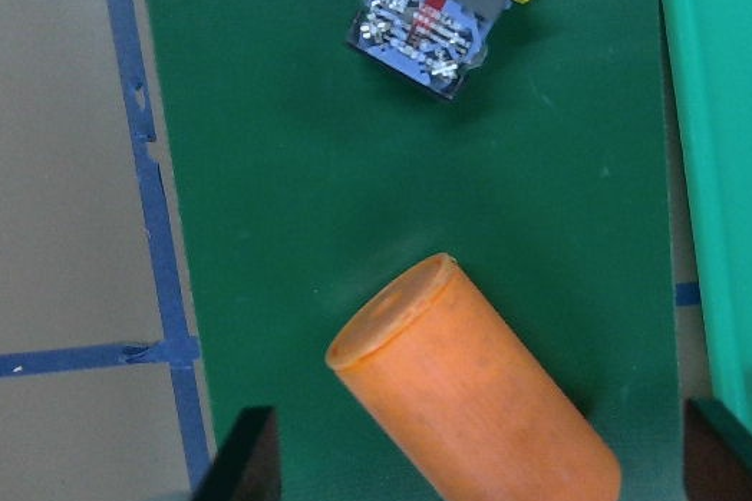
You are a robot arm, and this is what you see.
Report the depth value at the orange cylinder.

6.7 inches

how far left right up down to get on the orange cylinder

left 0.4 inches, then up 0.4 inches

